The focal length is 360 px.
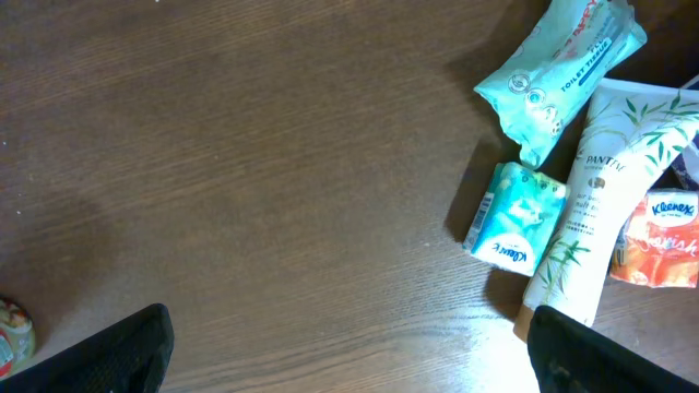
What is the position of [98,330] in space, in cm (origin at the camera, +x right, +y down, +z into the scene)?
(-20.9, 11.4, 29.6)

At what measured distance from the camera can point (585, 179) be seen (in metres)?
0.255

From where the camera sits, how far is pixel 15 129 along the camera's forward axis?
27.7 centimetres

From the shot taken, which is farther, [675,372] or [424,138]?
[675,372]

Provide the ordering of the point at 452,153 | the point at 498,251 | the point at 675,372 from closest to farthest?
the point at 498,251, the point at 452,153, the point at 675,372

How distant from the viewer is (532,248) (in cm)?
26.4

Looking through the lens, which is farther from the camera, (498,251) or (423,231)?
(423,231)

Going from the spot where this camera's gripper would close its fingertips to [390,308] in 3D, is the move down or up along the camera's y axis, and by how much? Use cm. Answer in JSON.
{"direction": "down", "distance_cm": 6.1}

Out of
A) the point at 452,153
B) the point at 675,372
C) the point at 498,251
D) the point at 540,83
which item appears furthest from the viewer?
the point at 675,372

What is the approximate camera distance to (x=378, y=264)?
0.295 meters

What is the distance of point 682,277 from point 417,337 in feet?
0.694

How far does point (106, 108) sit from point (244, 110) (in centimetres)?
10.8

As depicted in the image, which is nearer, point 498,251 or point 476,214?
point 498,251

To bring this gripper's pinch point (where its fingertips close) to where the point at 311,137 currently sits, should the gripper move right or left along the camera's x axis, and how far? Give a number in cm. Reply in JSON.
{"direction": "left", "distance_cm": 2.7}

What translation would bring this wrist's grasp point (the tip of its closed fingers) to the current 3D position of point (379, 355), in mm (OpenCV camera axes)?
(29, 103, 209)

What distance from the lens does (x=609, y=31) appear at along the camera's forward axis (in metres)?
0.238

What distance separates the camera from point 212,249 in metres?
0.290

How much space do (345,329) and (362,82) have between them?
0.669 feet

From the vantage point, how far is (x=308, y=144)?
283 millimetres

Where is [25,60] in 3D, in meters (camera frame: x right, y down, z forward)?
(-0.247, -0.104, 0.271)

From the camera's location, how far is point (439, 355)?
0.305 meters

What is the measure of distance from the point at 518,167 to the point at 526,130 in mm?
27

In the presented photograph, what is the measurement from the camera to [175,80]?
0.275 m

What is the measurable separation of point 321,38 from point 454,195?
6.45 inches

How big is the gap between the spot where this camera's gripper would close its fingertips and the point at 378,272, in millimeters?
205

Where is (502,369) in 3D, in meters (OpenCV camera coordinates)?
(0.137, 0.153, 0.308)

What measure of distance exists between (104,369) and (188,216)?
0.231 metres
